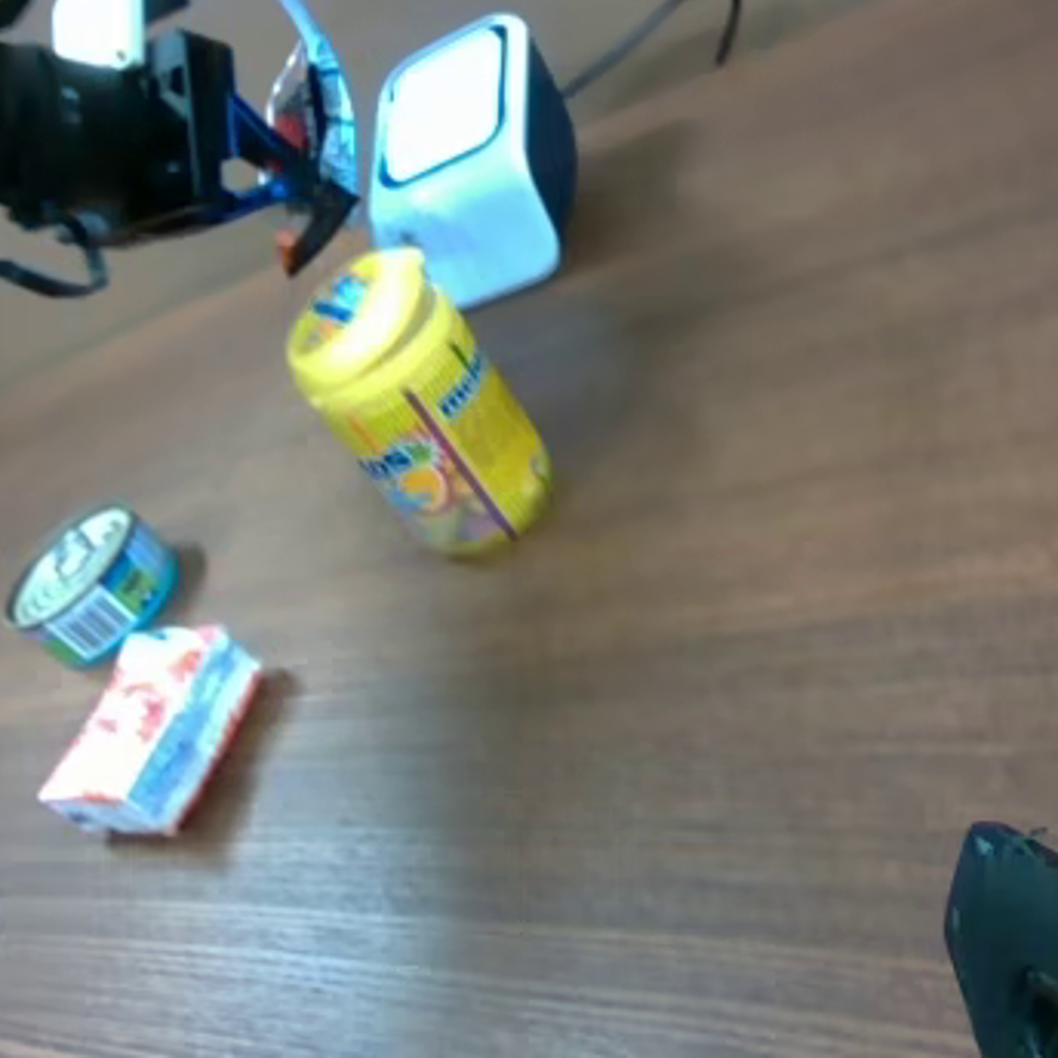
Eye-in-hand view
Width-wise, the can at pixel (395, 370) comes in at 5.2 centimeters.
